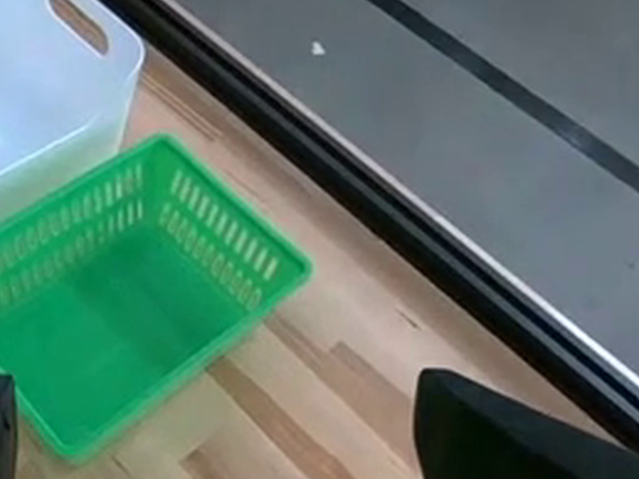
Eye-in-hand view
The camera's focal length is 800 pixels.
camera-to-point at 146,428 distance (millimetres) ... 378
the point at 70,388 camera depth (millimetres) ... 378
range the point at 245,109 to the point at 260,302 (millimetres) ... 151
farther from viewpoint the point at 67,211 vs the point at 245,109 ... point at 245,109
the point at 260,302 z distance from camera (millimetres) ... 421
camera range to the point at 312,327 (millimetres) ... 439
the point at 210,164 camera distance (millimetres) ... 490
